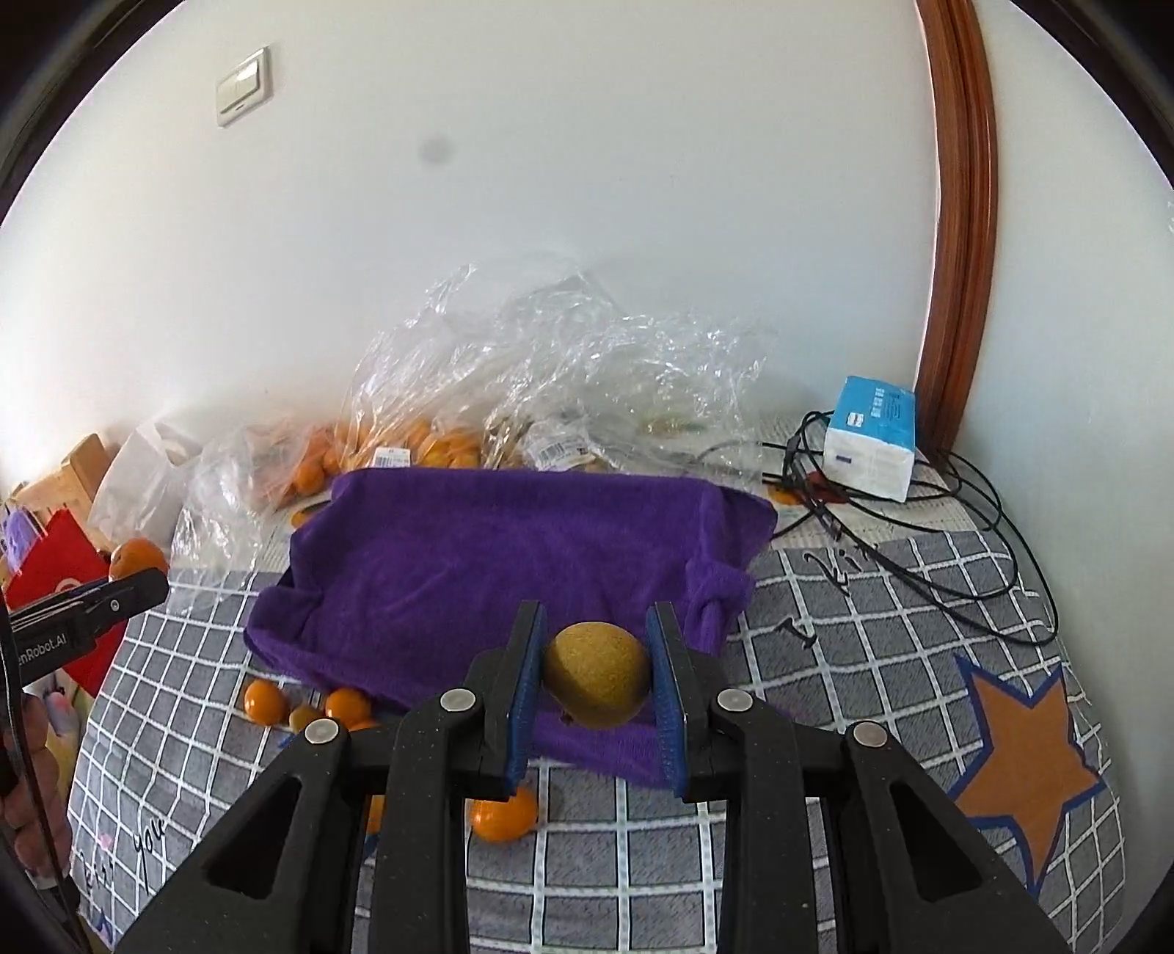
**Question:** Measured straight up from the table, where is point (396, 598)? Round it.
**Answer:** 0 centimeters

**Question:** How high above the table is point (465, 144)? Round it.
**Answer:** 31 centimeters

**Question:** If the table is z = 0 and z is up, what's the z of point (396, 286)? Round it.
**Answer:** 18 centimeters

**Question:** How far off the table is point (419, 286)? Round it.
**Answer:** 17 centimeters

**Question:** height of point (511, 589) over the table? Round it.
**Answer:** 0 centimeters

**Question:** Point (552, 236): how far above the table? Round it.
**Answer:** 20 centimeters

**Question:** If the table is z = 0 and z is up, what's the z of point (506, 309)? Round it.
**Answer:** 13 centimeters

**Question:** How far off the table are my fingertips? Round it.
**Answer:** 14 centimeters

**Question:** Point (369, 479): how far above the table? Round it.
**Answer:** 3 centimeters

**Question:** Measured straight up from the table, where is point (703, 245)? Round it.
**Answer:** 18 centimeters

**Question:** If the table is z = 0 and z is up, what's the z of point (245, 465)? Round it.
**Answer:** 7 centimeters

